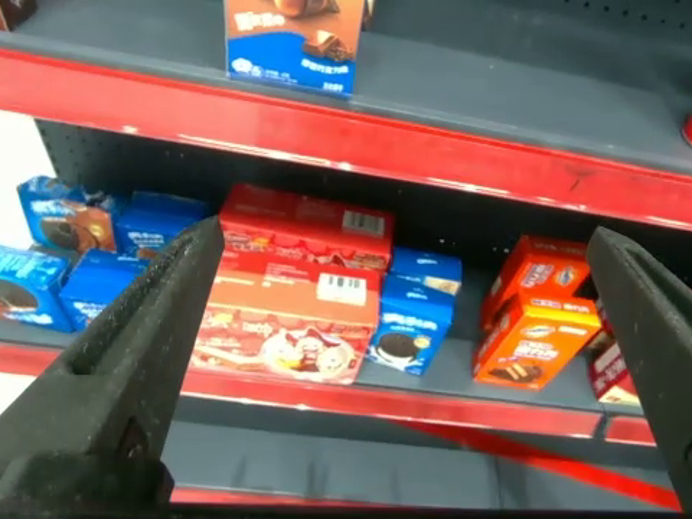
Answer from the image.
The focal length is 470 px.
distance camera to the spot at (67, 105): 36 centimetres
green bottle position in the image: not in this picture
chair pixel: can't see any chair
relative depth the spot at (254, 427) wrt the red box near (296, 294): 41 centimetres
